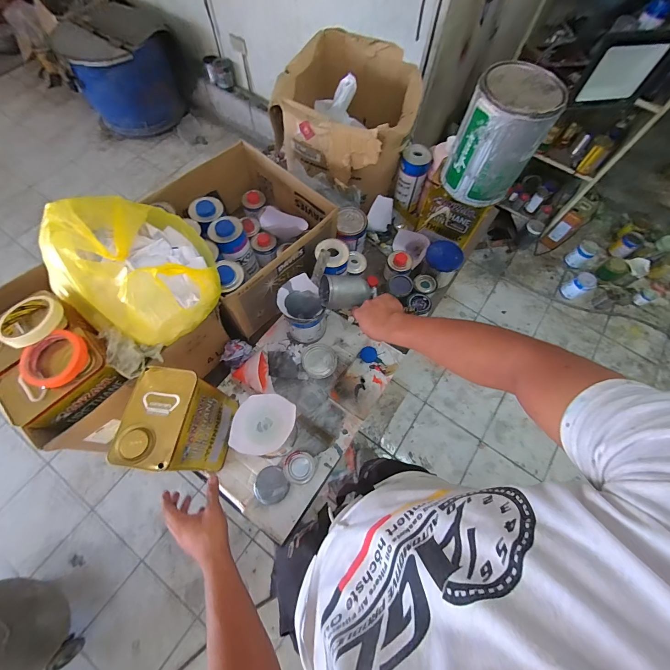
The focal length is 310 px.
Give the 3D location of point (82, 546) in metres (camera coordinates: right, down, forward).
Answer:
(-0.974, 0.817, 1.183)

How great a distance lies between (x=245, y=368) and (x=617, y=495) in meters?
0.671

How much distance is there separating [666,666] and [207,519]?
0.532 metres

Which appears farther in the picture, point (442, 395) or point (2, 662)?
point (442, 395)

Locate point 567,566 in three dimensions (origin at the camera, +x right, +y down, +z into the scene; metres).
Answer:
(0.143, 0.142, 0.188)

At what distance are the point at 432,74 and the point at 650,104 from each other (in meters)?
0.928

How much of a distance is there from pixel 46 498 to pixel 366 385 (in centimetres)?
147.5

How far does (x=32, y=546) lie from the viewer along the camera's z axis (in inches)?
47.46

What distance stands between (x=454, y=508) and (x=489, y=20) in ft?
6.716

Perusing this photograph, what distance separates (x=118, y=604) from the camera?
3.713 ft

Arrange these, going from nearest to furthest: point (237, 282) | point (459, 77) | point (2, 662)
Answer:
1. point (237, 282)
2. point (2, 662)
3. point (459, 77)

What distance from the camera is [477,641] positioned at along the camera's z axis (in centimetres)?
19.1

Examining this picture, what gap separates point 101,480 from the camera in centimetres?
129.3

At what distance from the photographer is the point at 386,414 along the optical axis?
1.456 m

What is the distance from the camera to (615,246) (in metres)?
2.055

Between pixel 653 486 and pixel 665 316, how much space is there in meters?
2.530

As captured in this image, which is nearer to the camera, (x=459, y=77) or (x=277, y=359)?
(x=277, y=359)

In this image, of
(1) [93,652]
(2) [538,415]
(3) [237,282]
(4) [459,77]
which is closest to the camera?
(2) [538,415]

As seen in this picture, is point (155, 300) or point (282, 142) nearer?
point (155, 300)

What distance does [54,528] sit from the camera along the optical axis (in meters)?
1.255

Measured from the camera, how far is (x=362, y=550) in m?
0.333

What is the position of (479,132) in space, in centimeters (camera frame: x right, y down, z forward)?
(28.9, -40.6, 61.5)

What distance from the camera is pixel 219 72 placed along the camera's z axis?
2032 mm
